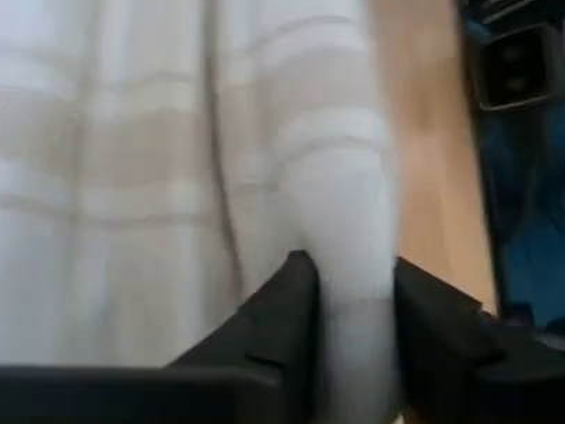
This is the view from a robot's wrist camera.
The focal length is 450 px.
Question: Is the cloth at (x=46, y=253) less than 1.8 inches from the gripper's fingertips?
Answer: No.

